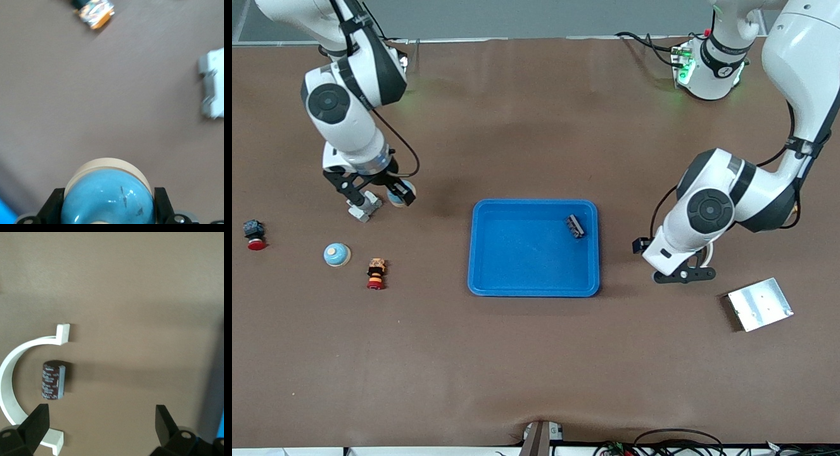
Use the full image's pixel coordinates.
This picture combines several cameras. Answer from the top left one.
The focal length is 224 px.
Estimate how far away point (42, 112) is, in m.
0.294
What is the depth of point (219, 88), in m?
0.254
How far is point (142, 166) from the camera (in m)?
0.300
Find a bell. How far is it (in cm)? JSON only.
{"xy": [108, 204], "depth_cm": 12.1}
